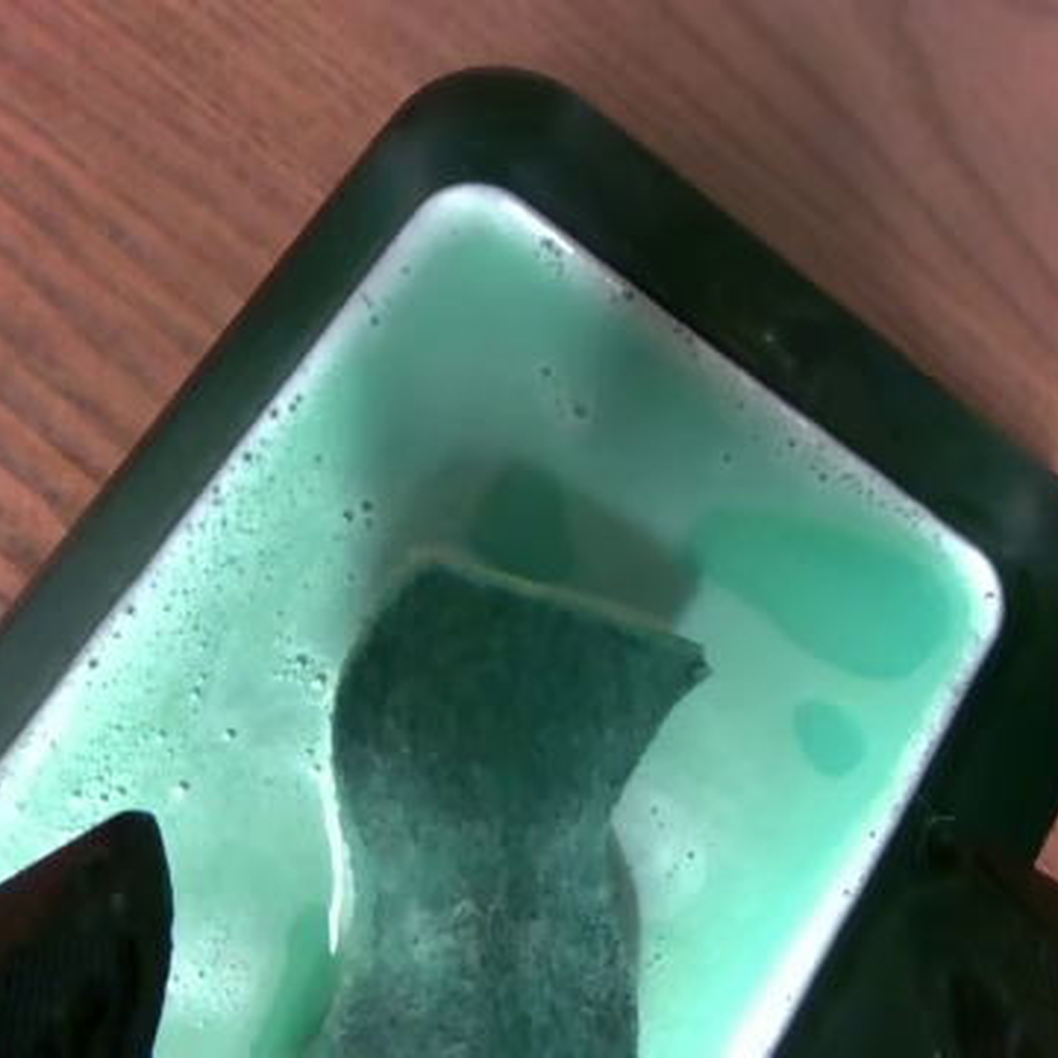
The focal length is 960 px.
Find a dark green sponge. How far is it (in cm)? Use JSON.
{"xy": [506, 739], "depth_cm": 17.8}
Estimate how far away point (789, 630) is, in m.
0.225
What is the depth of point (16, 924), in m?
0.070
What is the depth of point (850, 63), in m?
0.245
